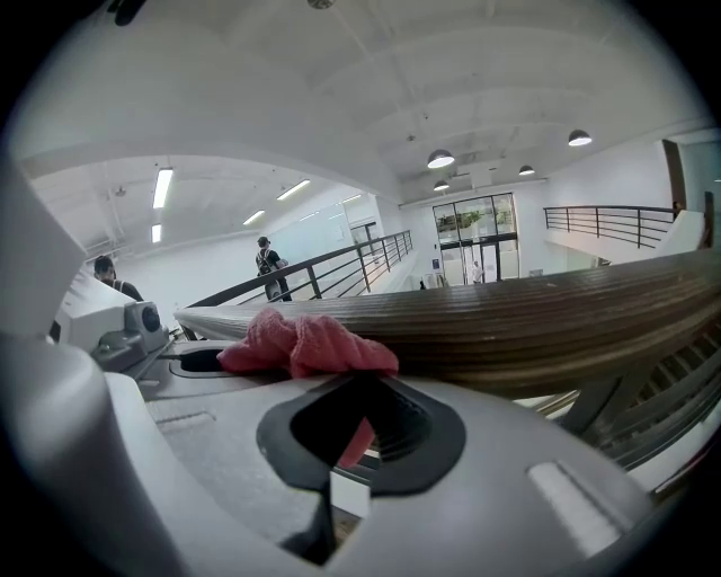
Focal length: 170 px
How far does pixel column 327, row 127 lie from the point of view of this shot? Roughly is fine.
It's roughly 2.0 m from the lens.

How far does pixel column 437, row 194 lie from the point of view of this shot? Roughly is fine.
It's roughly 6.1 m from the lens.

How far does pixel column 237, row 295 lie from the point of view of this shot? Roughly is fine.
It's roughly 1.1 m from the lens.

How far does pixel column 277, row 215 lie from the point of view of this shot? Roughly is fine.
It's roughly 5.7 m from the lens.

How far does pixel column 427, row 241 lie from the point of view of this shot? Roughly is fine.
It's roughly 7.0 m from the lens.

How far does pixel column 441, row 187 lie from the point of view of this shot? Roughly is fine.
It's roughly 4.8 m from the lens.

